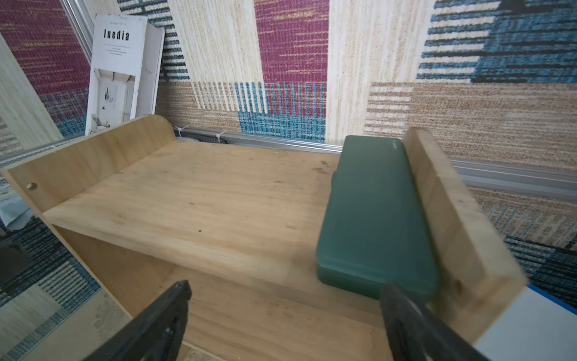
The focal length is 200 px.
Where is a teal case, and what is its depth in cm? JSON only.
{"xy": [373, 248], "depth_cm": 13.4}
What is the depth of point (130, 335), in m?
0.064
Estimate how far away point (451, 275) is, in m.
0.110
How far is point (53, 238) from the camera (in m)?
0.552
